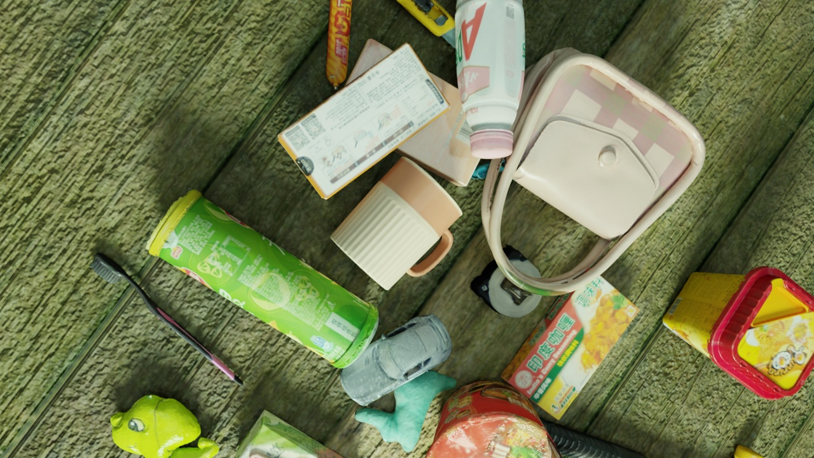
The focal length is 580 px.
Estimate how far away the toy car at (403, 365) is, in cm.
59.7
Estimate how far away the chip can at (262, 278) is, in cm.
55.7
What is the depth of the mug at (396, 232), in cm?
58.1
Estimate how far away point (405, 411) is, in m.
0.60
